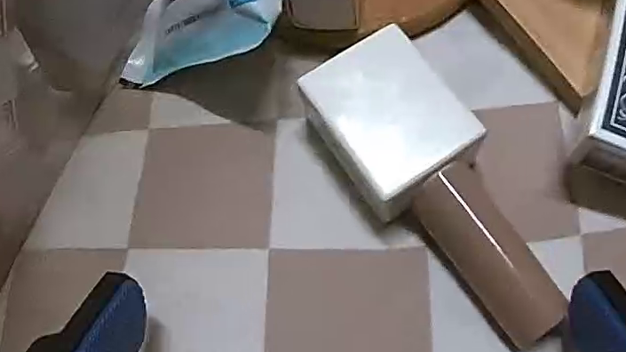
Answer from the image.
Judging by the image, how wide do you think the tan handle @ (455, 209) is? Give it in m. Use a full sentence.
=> The tan handle @ (455, 209) is approximately 0.016 metres in width.
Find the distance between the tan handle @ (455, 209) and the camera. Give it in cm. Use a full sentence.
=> Seen from the camera, the tan handle @ (455, 209) lies at a depth of 11.9 centimetres.
